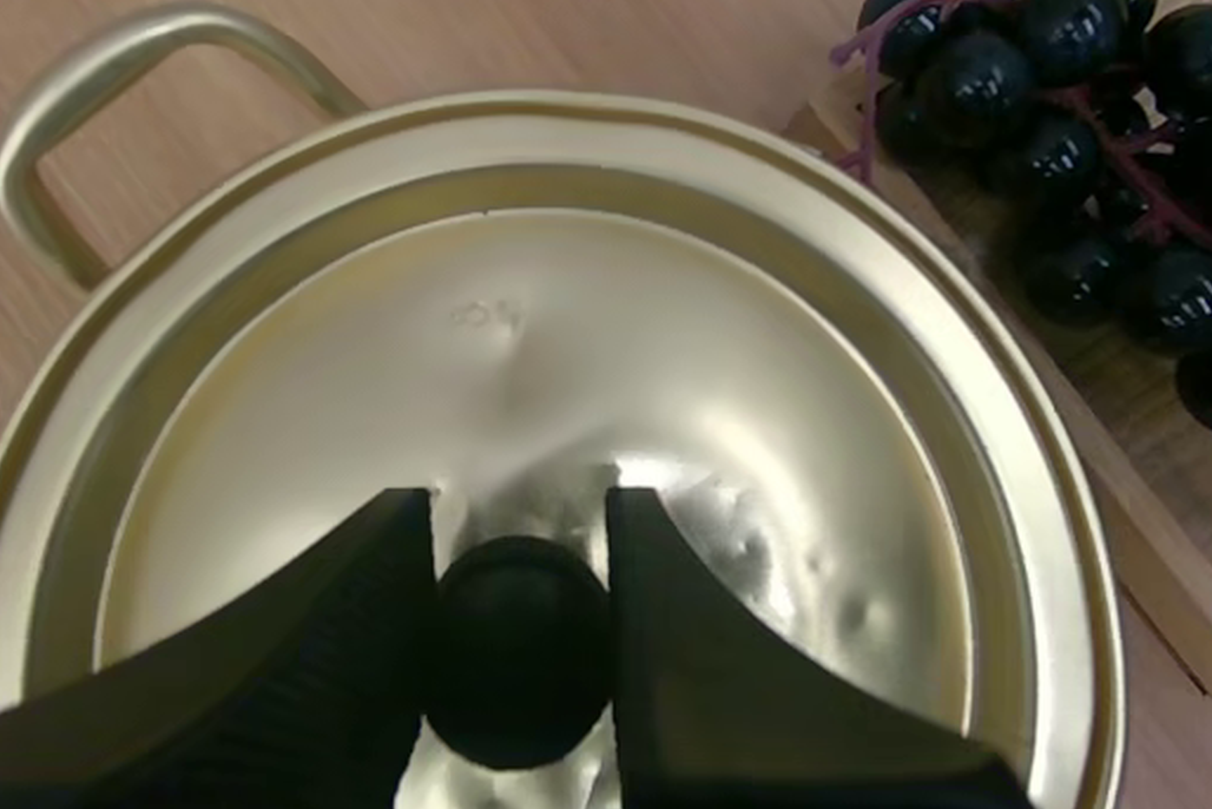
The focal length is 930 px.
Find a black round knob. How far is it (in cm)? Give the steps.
Position in the image: (519, 666)
Opposite edges: (518, 536), (518, 770)
Apparent span = 770 - 536 = 234 px
Actual span ~ 2.8 cm
Depth = focal length * actual span / apparent span = 930 * 2.8 / 234 = 11.1 cm
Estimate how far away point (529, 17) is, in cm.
23.3
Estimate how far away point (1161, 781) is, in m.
0.199
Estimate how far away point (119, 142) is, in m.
0.224
